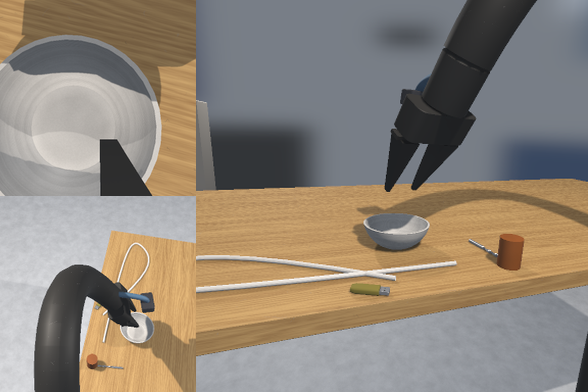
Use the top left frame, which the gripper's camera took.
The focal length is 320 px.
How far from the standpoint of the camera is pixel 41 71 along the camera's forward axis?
21.5 centimetres

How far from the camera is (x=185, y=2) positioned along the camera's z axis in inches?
9.12

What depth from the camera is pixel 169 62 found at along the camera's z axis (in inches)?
8.98

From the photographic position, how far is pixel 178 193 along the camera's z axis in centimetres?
21.9

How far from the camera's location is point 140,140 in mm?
203

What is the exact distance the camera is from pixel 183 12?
231mm

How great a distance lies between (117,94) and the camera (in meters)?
0.216

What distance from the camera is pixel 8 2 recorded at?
0.239 m
